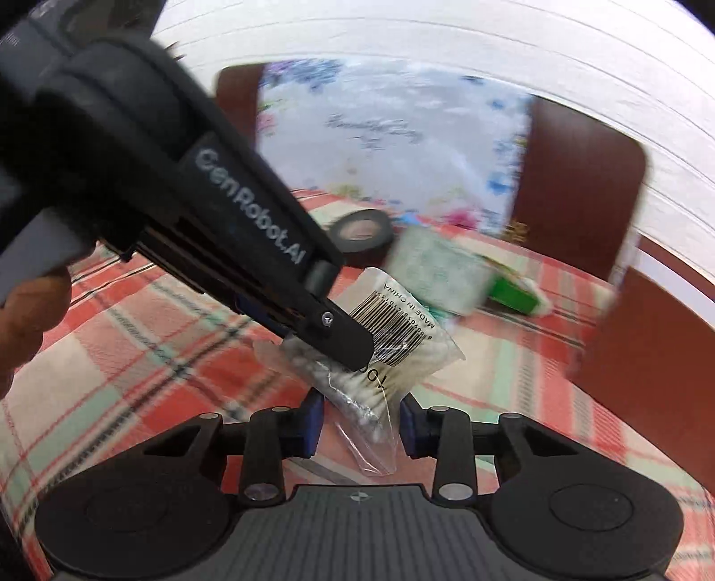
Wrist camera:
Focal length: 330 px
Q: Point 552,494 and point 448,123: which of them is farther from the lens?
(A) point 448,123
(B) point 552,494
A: (A)
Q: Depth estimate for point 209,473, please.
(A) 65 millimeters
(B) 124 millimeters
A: (A)
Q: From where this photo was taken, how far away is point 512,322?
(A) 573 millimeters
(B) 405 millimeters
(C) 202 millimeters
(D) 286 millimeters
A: (D)
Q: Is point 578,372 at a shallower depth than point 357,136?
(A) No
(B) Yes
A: (B)
